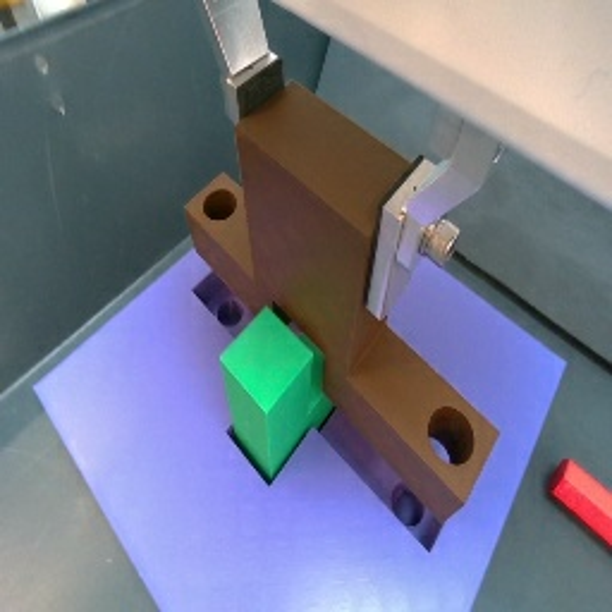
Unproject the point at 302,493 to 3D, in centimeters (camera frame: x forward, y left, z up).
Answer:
(19.1, -0.2, -7.3)

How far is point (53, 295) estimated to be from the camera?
276mm

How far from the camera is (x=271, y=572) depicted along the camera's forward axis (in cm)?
17.4

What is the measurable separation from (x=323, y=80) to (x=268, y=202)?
30.3 centimetres

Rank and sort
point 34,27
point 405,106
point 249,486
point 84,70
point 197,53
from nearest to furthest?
point 249,486 → point 34,27 → point 84,70 → point 197,53 → point 405,106

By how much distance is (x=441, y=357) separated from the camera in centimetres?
23.3

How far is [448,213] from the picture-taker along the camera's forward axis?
1.126ft

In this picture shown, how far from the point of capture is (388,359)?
0.571 ft

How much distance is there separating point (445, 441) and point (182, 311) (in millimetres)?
167

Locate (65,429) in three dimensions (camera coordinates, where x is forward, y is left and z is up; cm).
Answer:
(20.2, 12.8, -5.1)

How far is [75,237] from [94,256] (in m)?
0.018

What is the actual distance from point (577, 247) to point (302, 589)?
287 mm

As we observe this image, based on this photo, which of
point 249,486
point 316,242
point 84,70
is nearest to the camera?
point 316,242

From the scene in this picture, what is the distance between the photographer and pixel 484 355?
23.4 centimetres

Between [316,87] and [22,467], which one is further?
[316,87]

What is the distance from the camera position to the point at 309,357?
167mm

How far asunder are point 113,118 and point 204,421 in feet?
0.619

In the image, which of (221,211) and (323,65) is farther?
(323,65)

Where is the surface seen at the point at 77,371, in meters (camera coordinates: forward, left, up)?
(0.219, 0.131, -0.029)

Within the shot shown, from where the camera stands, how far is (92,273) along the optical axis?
0.294 metres

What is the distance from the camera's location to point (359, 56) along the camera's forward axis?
37.8 cm

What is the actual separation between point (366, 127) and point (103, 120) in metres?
0.239

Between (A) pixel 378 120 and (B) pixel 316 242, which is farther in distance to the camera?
(A) pixel 378 120
